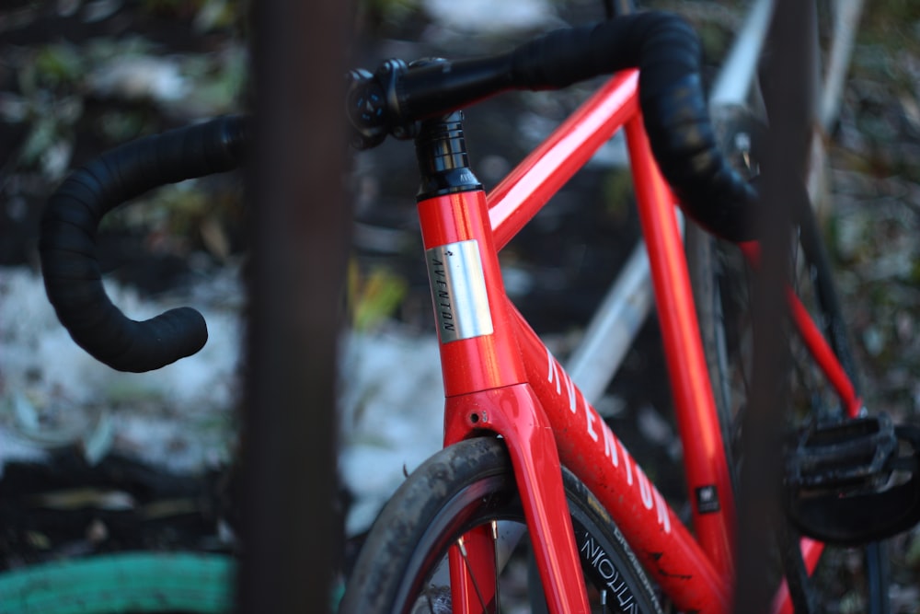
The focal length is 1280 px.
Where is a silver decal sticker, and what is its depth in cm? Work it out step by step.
Location: (459, 291)
Edges: (451, 243), (466, 338)
Apparent span = √((466 - 451)² + (338 - 243)²) = 96 px
Actual span ≈ 6.3 cm
Distance from the camera = focal length · actual span / apparent span = 1280 · 6.3 / 96 = 84.0 cm
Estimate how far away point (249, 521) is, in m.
0.52
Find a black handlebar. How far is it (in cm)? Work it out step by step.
Location: (371, 122)
Edges: (40, 249), (696, 78)
Apparent span = √((696 - 40)² + (249 - 78)²) = 678 px
Actual span ≈ 41.8 cm
Distance from the camera = focal length · actual span / apparent span = 1280 · 41.8 / 678 = 78.9 cm
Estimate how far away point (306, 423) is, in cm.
52.1
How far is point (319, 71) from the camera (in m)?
0.52
